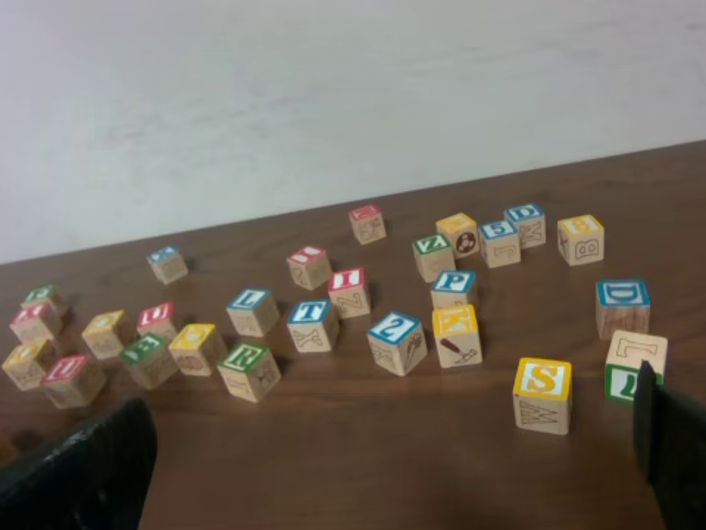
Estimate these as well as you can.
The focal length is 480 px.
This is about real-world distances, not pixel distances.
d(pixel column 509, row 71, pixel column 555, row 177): 13.5 cm
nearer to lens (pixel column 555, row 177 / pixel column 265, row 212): pixel column 555, row 177
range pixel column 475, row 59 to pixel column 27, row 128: 57.2 cm
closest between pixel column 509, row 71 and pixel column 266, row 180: pixel column 509, row 71
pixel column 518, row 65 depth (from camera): 52.7 cm
